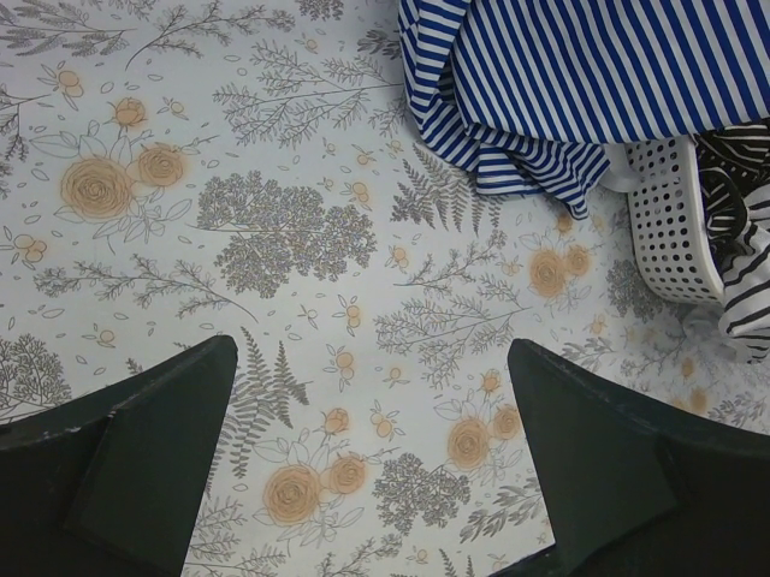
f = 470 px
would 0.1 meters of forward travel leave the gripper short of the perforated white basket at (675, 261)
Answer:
yes
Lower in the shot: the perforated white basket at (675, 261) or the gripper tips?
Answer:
In the shot, the gripper tips appear lower than the perforated white basket at (675, 261).
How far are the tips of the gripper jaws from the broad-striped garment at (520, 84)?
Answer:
About 0.301 meters.
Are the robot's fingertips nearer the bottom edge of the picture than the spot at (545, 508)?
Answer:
No.
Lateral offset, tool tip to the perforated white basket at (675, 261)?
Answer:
0.274 meters right to line up with the perforated white basket at (675, 261).
